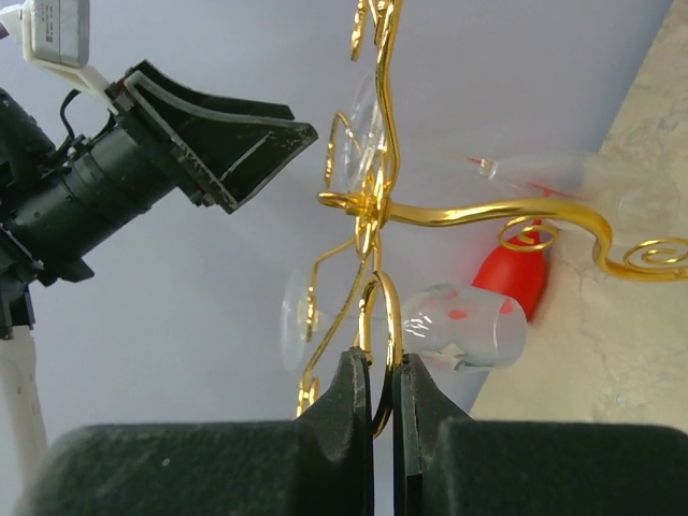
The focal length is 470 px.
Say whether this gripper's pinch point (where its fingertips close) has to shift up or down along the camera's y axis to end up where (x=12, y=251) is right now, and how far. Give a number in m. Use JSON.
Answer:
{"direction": "up", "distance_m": 0.032}

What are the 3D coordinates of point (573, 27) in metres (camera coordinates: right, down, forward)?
(0.264, -0.266, 0.511)

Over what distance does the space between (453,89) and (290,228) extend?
0.24 meters

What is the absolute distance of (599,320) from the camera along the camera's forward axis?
0.47 m

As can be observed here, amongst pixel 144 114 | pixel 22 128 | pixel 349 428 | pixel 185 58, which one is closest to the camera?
pixel 349 428

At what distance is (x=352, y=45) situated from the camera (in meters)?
0.47

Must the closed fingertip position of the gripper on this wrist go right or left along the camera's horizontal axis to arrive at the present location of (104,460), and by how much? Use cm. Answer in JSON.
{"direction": "left", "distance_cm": 3.0}

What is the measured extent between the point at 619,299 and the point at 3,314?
20.13 inches

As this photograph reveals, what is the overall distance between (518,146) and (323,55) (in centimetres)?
25.3

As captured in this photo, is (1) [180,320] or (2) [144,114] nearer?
(2) [144,114]

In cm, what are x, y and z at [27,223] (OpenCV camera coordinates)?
(-20.2, -2.2, 32.0)

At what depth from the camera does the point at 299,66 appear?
48.8 cm

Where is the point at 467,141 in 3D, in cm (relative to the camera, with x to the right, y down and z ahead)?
(14.6, -13.8, 54.1)

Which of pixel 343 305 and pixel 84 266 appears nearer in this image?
pixel 84 266

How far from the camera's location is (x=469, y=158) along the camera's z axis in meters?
0.55

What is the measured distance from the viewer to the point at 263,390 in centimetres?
61.2

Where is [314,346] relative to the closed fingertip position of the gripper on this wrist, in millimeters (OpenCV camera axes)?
(-50, 84, 450)

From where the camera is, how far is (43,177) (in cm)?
32.4

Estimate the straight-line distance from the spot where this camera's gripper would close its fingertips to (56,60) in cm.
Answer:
27.3

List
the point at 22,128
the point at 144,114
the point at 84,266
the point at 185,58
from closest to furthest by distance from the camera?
the point at 144,114
the point at 22,128
the point at 84,266
the point at 185,58

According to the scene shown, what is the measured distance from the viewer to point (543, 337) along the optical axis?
53.9 cm

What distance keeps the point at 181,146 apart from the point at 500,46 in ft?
1.25

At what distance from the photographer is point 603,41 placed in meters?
0.52

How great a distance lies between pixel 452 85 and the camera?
51.6 cm

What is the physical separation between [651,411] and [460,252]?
280mm

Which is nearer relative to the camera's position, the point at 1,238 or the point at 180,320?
the point at 1,238
